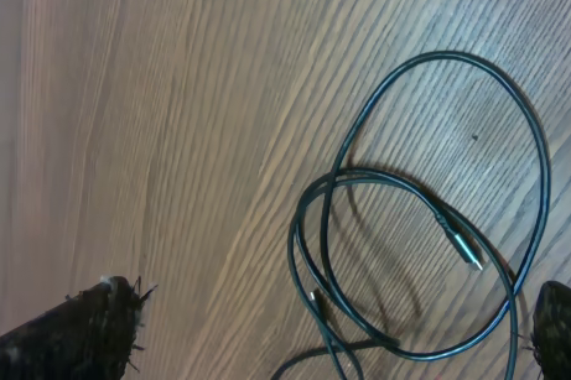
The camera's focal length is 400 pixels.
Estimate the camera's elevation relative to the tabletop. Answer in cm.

Approx. 24.3cm

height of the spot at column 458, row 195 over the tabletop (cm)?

Approx. 0.0cm

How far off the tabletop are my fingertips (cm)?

Approx. 16.9cm

